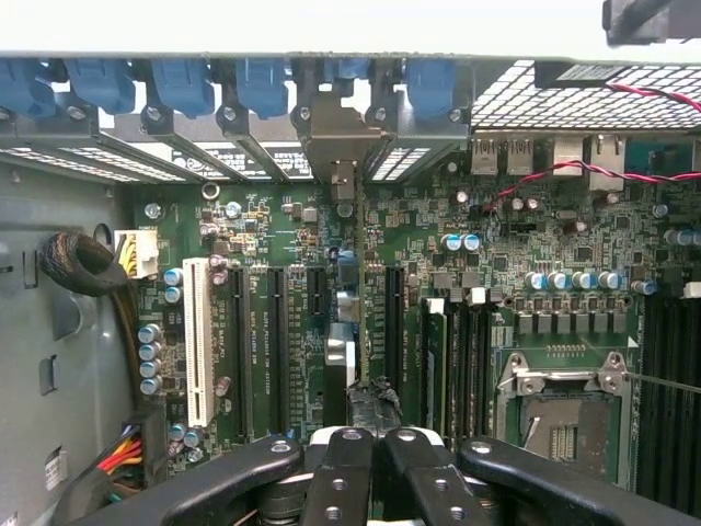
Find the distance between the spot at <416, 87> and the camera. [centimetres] Close to 10.6 centimetres.
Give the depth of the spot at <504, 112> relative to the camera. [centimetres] That's 16.6 centimetres.
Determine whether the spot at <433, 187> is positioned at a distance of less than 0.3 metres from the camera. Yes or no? yes
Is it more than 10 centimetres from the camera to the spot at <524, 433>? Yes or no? yes
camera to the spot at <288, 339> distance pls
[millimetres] I'd estimate 231 millimetres.
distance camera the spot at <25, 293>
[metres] Approximately 0.157 metres.
